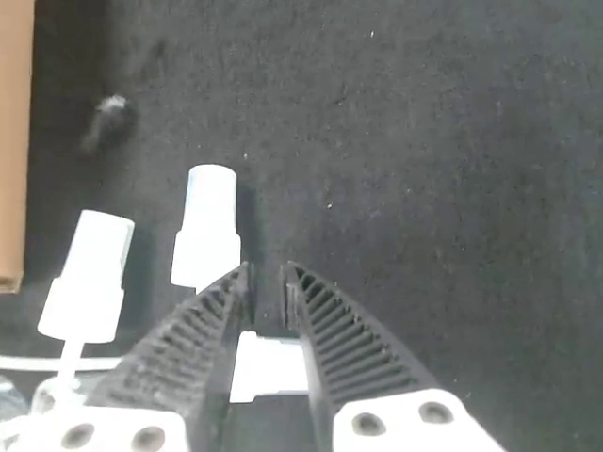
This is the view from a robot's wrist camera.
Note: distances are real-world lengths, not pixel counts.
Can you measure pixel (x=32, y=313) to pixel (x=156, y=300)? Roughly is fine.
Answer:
0.04 m
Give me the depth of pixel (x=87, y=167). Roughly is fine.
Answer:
0.16 m
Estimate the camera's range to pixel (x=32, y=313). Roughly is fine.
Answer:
0.15 m
